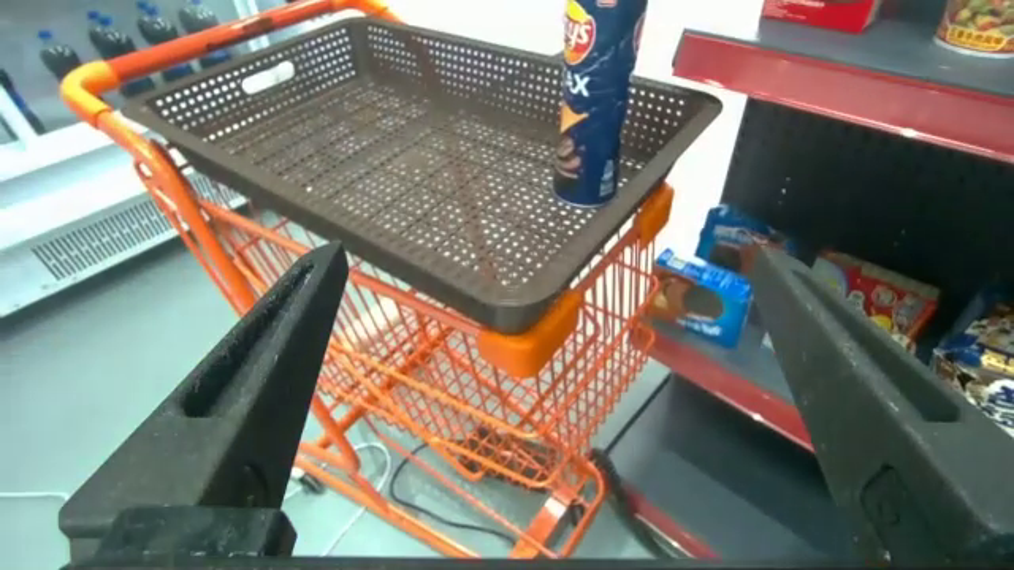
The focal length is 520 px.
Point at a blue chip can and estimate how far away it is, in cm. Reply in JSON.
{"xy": [604, 22], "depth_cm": 38.0}
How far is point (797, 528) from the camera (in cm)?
88.4
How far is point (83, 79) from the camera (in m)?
0.501
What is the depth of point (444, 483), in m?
1.141
